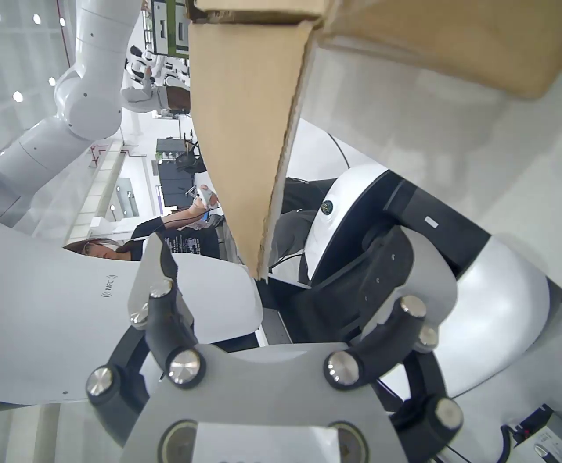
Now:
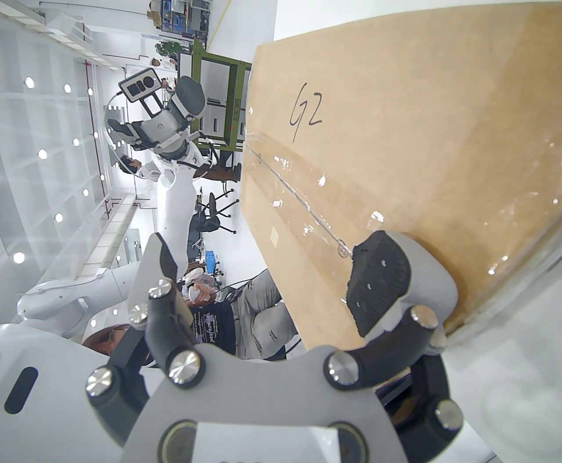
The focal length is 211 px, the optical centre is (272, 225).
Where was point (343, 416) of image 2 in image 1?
on the gripper
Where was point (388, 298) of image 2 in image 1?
on the gripper
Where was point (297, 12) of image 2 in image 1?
out of view
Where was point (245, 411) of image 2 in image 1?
on the gripper
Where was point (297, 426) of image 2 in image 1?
on the gripper
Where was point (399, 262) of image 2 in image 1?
on the gripper
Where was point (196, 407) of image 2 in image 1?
on the gripper
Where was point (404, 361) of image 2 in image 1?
on the gripper
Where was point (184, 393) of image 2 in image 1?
on the gripper
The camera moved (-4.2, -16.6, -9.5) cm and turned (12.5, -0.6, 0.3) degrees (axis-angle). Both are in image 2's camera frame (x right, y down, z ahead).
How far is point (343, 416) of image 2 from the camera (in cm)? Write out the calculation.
In image 1: it moves with the camera, so can't triangulate
Depth: about 5.0 cm
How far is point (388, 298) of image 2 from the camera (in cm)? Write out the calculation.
In image 1: it moves with the camera, so can't triangulate
Depth: about 7.7 cm
